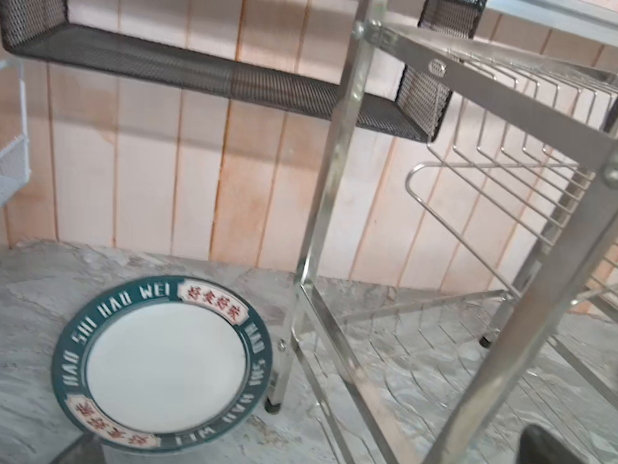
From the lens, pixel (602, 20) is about forty-one centimetres away.
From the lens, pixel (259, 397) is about thirty-nine centimetres away.
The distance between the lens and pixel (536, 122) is fifteen centimetres.
